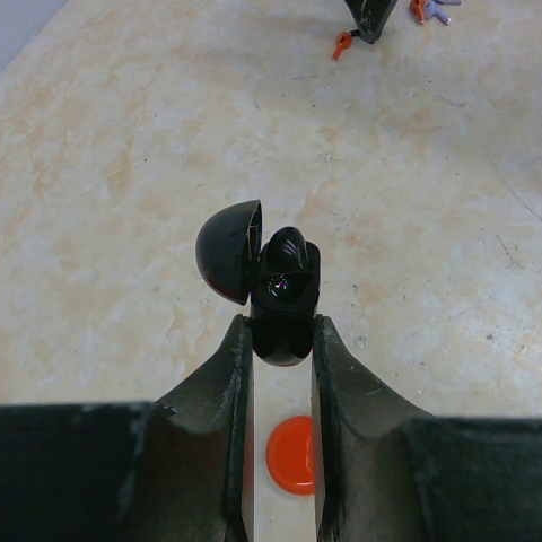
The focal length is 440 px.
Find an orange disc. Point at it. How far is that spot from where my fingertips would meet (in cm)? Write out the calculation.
Where the fingertips would meet: pixel (287, 328), depth ≈ 14.9 cm
Orange disc: pixel (290, 448), depth ≈ 28.9 cm
Ahead = object depth − fingertip depth = 28.9 − 14.9 = 14.0 cm
Right of the fingertips ≈ 0.3 cm
Down from the fingertips ≈ 9.7 cm
Distance = √(ahead² + right² + down²) = √(14.0² + 0.3² + 9.7²) = 17.0 cm
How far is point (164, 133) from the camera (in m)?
0.444
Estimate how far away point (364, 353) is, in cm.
32.0
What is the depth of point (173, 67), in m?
0.482
